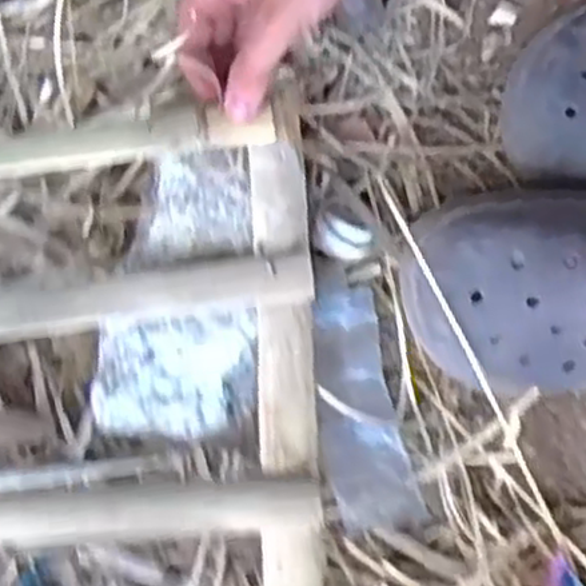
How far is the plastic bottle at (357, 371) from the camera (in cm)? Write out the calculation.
Endpoints: (318, 209), (386, 529)
True size ≈ 17.7 cm
Size in the image = sqrt((386 - 318)^2 + (529 - 209)^2) = 327 px
Focal length ≈ 930 px
Depth = focal length * true size / size in the image = 930 * 17.7 / 327 = 50.3 cm
